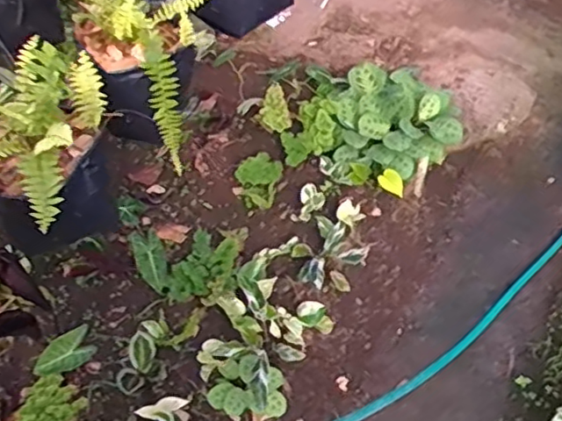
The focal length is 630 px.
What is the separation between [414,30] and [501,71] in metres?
0.331

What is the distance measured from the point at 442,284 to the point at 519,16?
118.4 centimetres

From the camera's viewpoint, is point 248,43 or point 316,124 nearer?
point 316,124

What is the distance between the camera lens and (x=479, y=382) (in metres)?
1.501

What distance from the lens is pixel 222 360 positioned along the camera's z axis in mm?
1372

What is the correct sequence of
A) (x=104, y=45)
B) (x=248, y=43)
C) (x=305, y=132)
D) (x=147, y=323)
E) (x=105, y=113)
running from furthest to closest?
(x=248, y=43), (x=305, y=132), (x=147, y=323), (x=104, y=45), (x=105, y=113)

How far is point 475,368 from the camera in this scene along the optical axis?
59.79 inches

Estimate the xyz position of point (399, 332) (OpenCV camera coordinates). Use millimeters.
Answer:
(294, 303, 1568)

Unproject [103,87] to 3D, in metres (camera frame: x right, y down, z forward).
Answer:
(-0.213, -0.148, 0.744)

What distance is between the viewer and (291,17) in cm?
218.9

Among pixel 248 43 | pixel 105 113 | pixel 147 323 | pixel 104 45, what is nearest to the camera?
pixel 105 113

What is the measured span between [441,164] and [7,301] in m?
1.207

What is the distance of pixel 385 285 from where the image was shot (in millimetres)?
1623

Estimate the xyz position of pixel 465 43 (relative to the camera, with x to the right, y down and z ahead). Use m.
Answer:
(0.624, -0.566, 2.152)

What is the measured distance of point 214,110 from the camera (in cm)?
181.6

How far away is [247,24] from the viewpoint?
0.973 meters

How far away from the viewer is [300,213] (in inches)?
62.06

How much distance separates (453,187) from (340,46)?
25.61 inches

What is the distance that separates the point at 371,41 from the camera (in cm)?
212.0

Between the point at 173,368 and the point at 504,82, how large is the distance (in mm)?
1392

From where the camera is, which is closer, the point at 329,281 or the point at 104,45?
the point at 104,45

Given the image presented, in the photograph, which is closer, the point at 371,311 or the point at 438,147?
the point at 371,311

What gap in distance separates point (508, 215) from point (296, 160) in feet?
2.059
